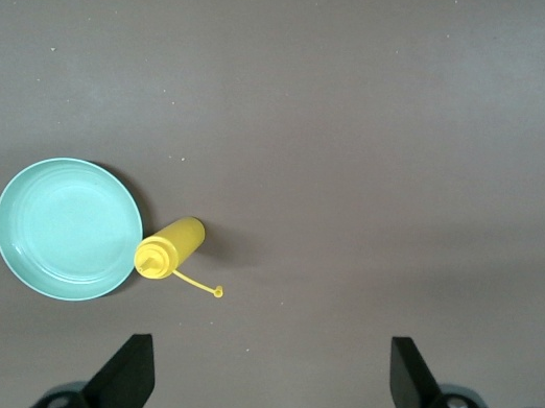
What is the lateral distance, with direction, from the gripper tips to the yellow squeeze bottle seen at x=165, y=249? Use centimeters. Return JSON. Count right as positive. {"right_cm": -13.2}
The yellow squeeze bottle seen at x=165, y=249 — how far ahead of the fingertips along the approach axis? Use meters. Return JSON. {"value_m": 0.263}
